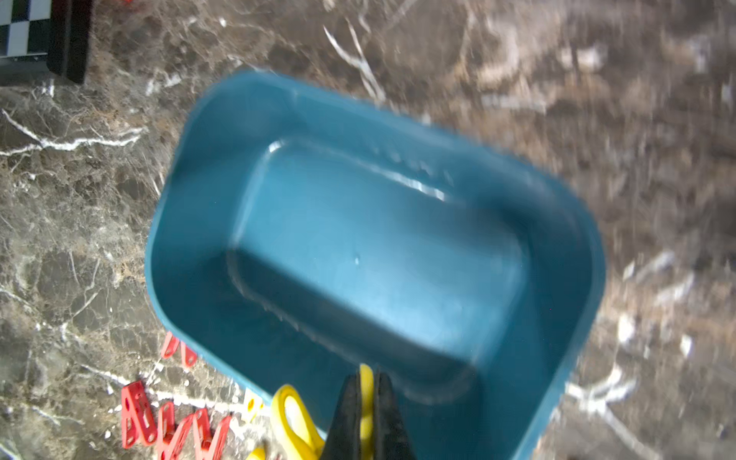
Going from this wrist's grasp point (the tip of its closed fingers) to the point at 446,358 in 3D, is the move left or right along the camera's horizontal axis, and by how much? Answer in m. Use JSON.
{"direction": "right", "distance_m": 0.058}

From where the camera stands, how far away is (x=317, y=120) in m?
0.177

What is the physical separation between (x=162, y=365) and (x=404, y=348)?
23.9 centimetres

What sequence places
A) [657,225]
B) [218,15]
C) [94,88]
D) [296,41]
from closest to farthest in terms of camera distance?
[657,225]
[296,41]
[218,15]
[94,88]

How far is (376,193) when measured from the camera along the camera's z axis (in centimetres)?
19.9

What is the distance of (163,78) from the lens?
258 millimetres

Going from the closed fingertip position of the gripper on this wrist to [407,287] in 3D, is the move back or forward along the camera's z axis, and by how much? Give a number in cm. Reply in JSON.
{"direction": "forward", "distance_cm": 9.8}

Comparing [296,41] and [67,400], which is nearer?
[296,41]

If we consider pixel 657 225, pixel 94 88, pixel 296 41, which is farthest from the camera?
pixel 94 88

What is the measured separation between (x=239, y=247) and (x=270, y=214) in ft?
0.131

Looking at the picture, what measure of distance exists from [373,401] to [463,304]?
125 mm

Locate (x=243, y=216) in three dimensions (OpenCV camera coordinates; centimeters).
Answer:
(-10.5, -1.6, 22.4)

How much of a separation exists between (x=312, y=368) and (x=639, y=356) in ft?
0.702

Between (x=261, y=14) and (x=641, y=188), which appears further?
(x=261, y=14)

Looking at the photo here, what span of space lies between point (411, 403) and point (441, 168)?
0.507 ft

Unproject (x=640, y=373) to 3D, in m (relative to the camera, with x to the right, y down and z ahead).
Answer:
(0.173, 0.080, 0.161)

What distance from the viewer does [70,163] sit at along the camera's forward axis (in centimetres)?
28.8

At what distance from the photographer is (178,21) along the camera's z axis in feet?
0.833

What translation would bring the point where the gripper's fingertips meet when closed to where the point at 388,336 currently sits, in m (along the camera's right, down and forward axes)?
(0.018, 0.020, 0.100)

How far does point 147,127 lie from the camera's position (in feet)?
0.859

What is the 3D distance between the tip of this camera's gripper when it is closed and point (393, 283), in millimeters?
104

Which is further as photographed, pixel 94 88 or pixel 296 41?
pixel 94 88

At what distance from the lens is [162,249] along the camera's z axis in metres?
0.174

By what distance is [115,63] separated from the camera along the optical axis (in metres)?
0.273

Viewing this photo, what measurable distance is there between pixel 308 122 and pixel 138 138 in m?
0.207

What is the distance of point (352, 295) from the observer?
20.3 centimetres

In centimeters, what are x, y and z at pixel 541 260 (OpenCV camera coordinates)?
(10.8, 1.4, 15.7)
